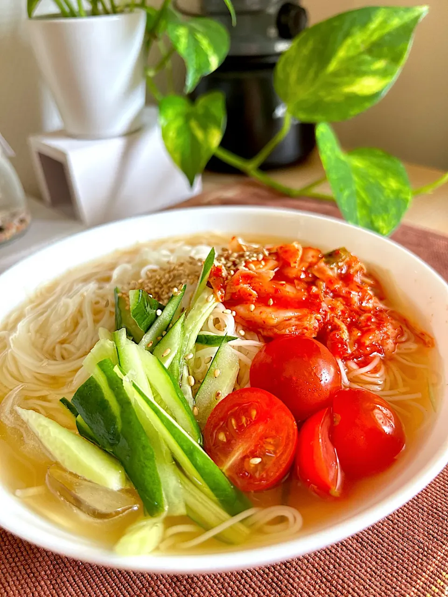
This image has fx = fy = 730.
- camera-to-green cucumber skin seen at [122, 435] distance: 226 mm
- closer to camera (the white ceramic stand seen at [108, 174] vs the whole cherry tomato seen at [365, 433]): the whole cherry tomato
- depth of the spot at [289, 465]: 238 mm
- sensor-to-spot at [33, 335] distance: 309 mm
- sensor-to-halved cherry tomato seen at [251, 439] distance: 233 mm
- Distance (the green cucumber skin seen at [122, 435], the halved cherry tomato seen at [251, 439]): 41 mm
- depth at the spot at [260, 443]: 233 mm
